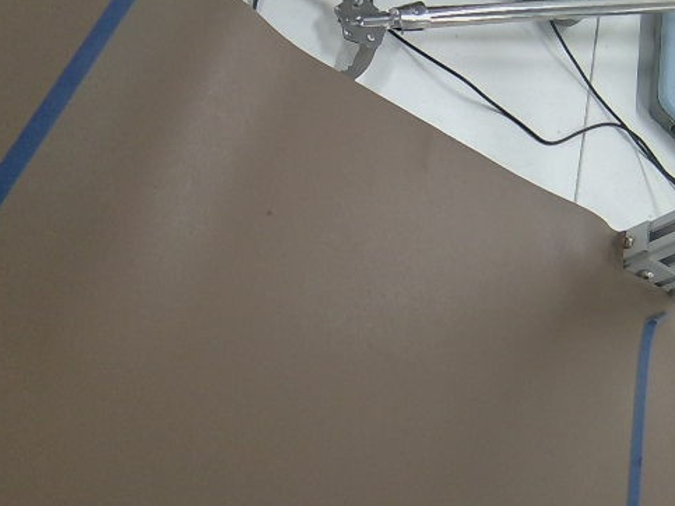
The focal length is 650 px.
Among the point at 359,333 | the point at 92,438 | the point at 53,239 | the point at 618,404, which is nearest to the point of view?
the point at 92,438

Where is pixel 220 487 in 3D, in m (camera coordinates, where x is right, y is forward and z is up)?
(-0.054, 0.300, -0.108)

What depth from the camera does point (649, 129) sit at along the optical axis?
0.721 metres

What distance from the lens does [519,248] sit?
16.87 inches

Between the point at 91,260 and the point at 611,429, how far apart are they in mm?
326

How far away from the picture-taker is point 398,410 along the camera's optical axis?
35.1cm

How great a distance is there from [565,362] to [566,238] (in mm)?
91

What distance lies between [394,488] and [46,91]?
0.268m

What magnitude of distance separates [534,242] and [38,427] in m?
0.315

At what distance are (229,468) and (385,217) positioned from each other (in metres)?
0.170

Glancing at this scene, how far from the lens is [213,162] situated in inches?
14.06

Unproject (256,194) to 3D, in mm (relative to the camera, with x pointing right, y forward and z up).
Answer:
(-44, 361, 32)

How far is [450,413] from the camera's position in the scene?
363 mm

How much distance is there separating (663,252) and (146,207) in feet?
1.100

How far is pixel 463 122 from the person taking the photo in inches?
23.73

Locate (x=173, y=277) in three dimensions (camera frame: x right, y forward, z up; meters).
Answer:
(-0.081, 0.326, -0.012)

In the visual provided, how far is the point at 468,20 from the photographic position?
60.5cm

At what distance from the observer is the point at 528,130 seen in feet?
2.087

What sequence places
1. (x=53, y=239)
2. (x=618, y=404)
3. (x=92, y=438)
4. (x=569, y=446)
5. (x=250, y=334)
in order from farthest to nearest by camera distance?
(x=618, y=404), (x=569, y=446), (x=250, y=334), (x=53, y=239), (x=92, y=438)

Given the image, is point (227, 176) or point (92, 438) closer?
point (92, 438)

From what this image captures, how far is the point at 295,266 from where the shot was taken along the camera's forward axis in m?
0.356

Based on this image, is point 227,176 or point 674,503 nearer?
point 227,176

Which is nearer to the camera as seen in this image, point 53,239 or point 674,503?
point 53,239
